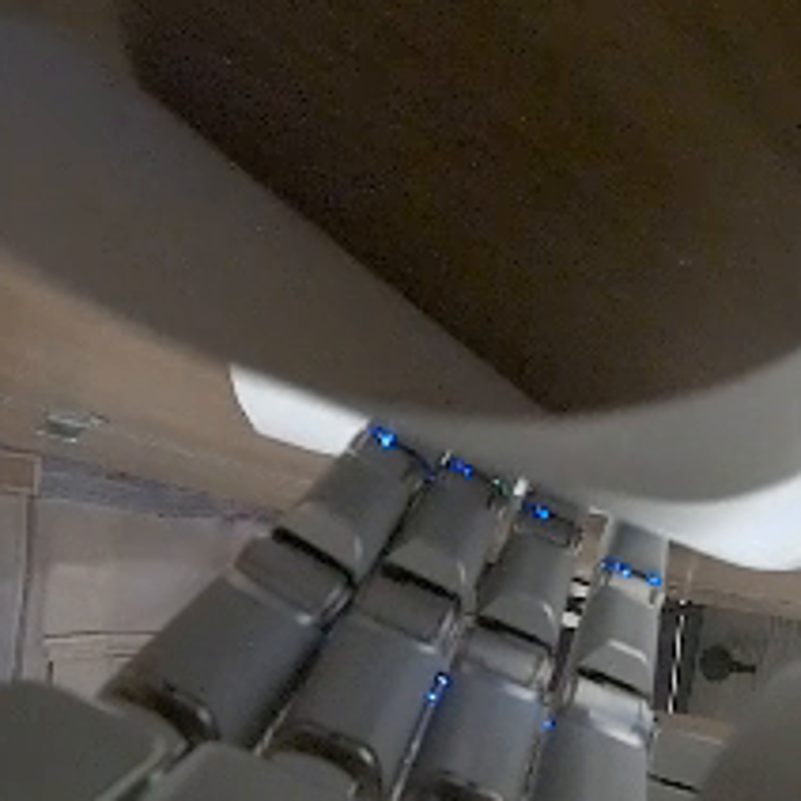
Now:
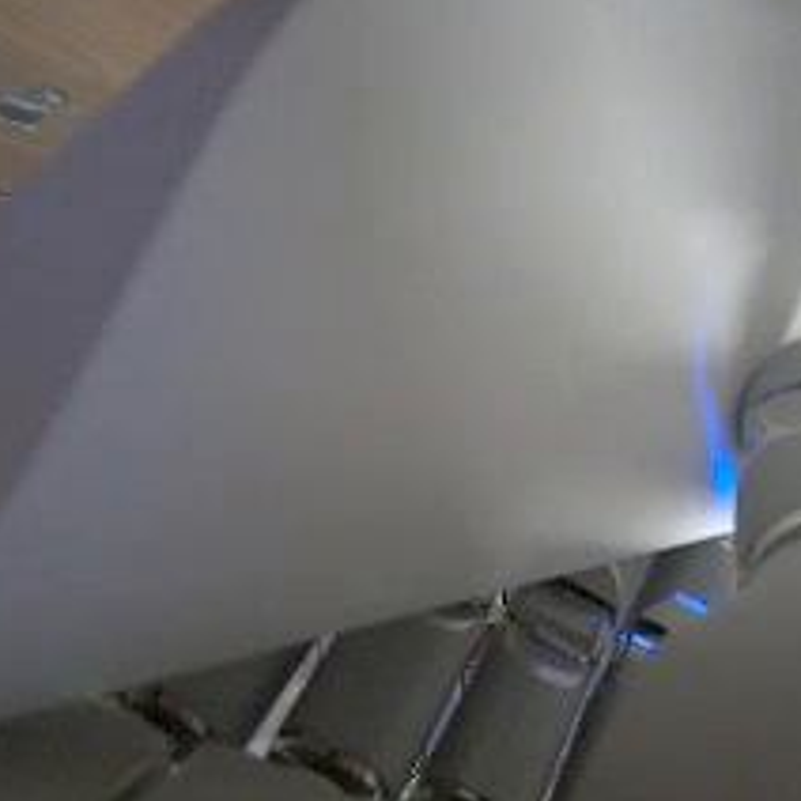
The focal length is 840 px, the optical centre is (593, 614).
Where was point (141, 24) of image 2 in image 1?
[178, 395]
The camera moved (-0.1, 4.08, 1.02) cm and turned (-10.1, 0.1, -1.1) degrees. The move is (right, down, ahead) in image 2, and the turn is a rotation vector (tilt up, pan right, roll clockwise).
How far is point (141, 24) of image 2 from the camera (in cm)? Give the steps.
In image 1: (178, 395)
Lens distortion: small, but non-square pixels can throw off triangulation
Depth ~ 22.7 cm
